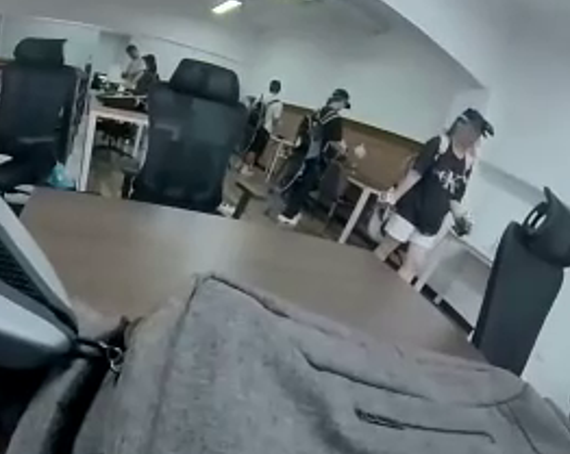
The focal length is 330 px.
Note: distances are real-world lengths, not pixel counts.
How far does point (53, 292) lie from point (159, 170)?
1.558 m

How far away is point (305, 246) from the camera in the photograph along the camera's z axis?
70.4cm

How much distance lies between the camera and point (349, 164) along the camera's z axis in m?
4.759

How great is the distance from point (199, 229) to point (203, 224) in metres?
0.031

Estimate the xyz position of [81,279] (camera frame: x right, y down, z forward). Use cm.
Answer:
(-20.4, 4.9, 29.2)

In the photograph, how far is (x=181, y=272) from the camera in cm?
39.6

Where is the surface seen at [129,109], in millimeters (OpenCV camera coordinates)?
(-1162, -1009, 2481)

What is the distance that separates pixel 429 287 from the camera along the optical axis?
389.9cm

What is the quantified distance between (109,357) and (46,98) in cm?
191.6

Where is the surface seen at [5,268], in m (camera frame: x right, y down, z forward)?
(-0.115, 0.013, 0.104)

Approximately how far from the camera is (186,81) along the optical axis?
1529 millimetres

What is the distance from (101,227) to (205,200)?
4.263 feet

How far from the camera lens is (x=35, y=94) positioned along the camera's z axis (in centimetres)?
142.4

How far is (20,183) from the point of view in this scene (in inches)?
49.41

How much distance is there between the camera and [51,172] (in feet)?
4.892

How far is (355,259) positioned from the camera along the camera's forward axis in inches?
30.35

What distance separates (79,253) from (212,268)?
7.06 inches

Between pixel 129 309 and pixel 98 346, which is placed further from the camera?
pixel 129 309

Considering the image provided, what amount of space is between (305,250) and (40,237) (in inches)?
19.16
